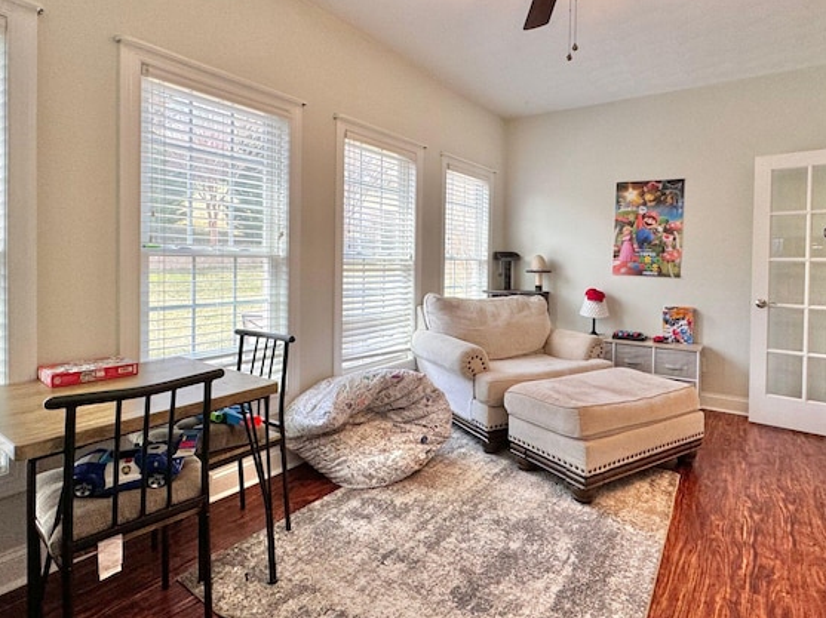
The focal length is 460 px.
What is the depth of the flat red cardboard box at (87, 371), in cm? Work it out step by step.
Edge pixels: (37, 378), (138, 366)
Actual span ~ 36.5 cm
Apparent span = sqrt((138 - 37)**2 + (378 - 366)**2) = 102 px
Depth = focal length * actual span / apparent span = 460 * 36.5 / 102 = 164.6 cm
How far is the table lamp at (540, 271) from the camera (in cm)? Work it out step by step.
Edge pixels: (546, 259), (534, 291)
Actual span ~ 33.0 cm
Apparent span = sqrt((546 - 534)**2 + (291 - 259)**2) = 34 px
Depth = focal length * actual span / apparent span = 460 * 33.0 / 34 = 446.5 cm
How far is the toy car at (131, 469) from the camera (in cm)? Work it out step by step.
Edge pixels: (73, 477), (195, 452)
Actual span ~ 36.8 cm
Apparent span = sqrt((195 - 73)**2 + (477 - 452)**2) = 125 px
Depth = focal length * actual span / apparent span = 460 * 36.8 / 125 = 135.4 cm
